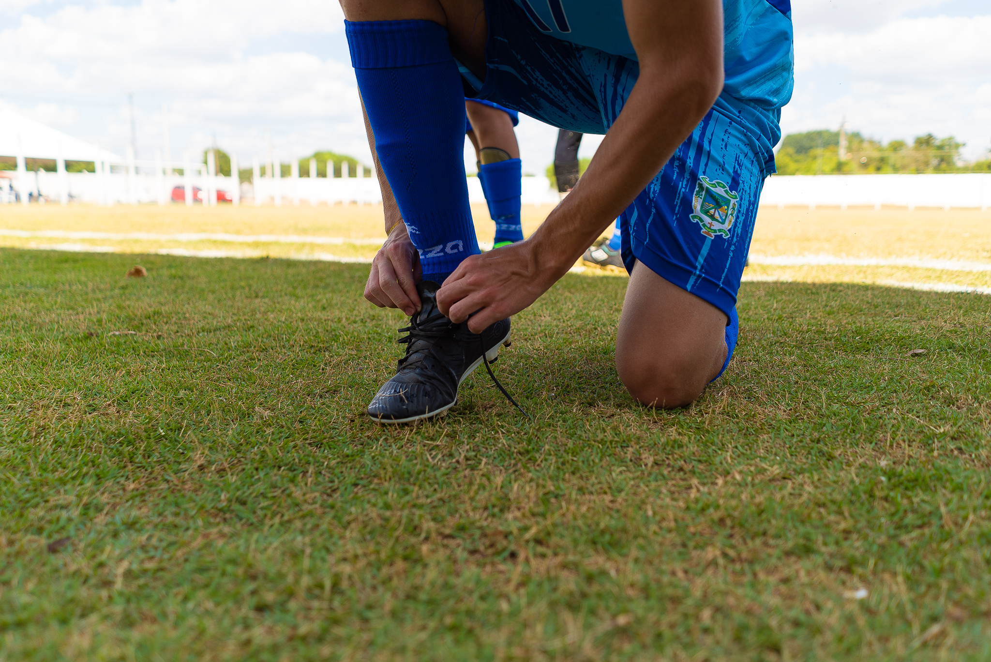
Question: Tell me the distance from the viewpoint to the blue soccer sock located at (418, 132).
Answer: Roughly 94.8 cm from the viewpoint.

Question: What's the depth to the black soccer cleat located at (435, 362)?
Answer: Close to 93.5 cm.

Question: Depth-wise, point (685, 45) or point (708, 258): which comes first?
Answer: Point (685, 45) is nearer the lens.

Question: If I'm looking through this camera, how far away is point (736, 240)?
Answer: Point (736, 240) sits about 102.1 cm away.

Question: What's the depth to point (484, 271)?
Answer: Depth: 79.5 cm.

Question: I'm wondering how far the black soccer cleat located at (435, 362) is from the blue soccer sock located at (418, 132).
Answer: It comes to 27.5 cm.

